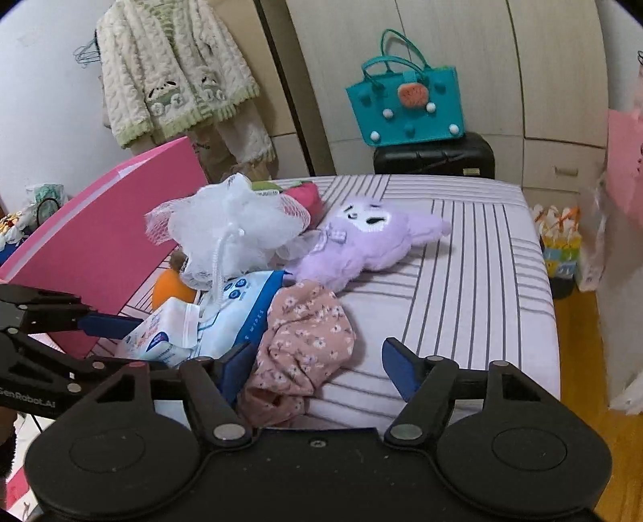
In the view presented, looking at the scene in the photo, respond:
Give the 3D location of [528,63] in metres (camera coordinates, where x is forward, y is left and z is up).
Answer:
(0.530, -0.615, 0.627)

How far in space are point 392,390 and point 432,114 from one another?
746 mm

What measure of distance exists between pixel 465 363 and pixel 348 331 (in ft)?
0.211

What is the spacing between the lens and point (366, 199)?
22.4 centimetres

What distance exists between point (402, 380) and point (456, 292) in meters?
0.087

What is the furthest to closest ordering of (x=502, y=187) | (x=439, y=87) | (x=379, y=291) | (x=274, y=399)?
(x=439, y=87), (x=502, y=187), (x=379, y=291), (x=274, y=399)

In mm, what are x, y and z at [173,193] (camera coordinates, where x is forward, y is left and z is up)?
(315, 170, 100)

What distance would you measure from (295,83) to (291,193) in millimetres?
1021

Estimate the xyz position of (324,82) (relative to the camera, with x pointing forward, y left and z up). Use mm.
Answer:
(825, -22, 637)

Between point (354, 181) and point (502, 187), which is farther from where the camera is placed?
point (354, 181)

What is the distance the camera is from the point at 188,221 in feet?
0.567

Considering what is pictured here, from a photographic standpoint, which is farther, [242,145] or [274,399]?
[242,145]

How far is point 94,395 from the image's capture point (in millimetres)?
66

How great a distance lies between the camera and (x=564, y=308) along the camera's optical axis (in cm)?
79.0

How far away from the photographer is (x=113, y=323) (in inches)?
6.99

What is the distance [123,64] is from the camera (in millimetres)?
586

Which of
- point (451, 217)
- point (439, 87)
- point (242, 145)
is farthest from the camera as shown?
point (242, 145)

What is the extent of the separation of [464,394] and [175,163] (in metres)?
0.360

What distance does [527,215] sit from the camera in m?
0.213

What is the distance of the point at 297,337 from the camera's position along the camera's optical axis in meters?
0.144

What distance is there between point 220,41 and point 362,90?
23.36 inches

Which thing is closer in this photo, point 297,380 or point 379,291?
point 297,380

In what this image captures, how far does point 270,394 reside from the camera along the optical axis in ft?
0.428
